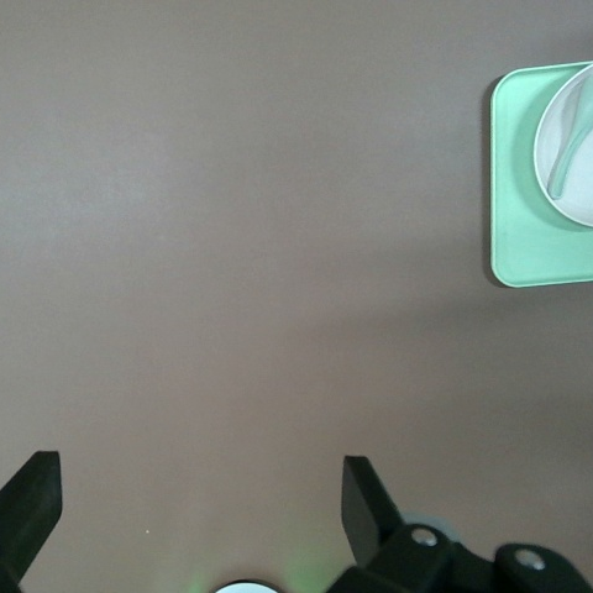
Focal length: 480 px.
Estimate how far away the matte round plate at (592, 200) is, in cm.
56.4
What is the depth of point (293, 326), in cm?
64.3
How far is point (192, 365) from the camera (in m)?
0.656
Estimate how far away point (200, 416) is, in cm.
66.8
